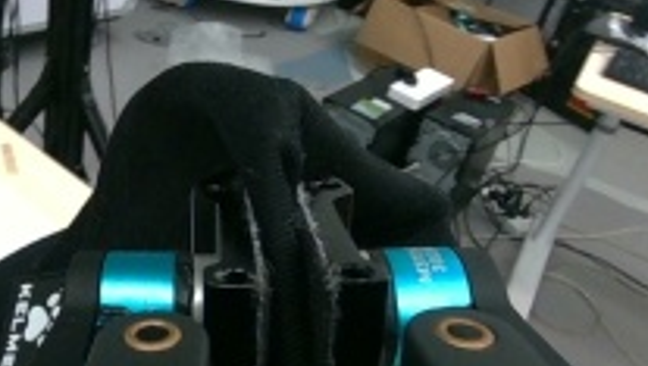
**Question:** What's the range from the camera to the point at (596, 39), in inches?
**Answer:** approximately 64 inches

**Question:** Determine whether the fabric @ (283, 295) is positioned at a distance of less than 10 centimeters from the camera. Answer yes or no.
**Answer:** yes

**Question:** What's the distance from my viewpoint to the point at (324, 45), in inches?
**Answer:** approximately 117 inches

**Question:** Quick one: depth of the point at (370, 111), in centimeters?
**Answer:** approximately 174 centimeters

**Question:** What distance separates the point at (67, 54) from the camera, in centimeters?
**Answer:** approximately 150 centimeters

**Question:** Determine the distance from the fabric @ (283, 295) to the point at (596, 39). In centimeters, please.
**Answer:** approximately 168 centimeters

